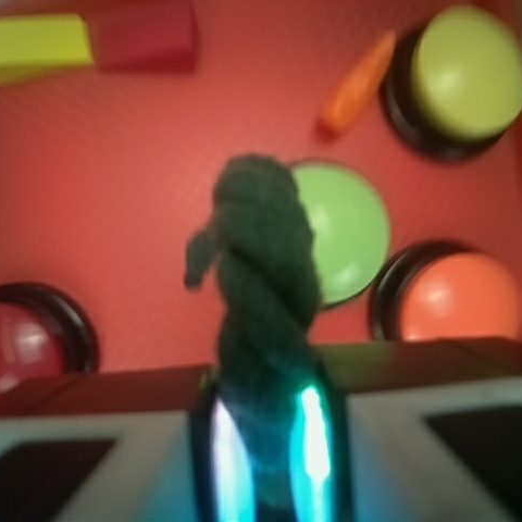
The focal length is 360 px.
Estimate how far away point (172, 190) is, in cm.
21.2
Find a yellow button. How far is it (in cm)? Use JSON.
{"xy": [469, 71], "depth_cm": 18.8}
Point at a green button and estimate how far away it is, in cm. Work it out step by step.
Position in the image: (347, 230)
Endpoints: (334, 163), (361, 293)
Apparent size = √((361 − 334)² + (293 − 163)²) = 133 px
Actual size ≈ 6.9 cm
Distance from the camera = focal length × actual size / apparent size = 360 × 6.9 / 133 = 18.7 cm
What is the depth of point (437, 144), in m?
0.21
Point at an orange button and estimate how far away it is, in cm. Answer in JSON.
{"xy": [462, 296], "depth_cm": 19.1}
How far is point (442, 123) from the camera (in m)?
0.20
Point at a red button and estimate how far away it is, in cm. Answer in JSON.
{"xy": [3, 346], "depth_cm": 17.9}
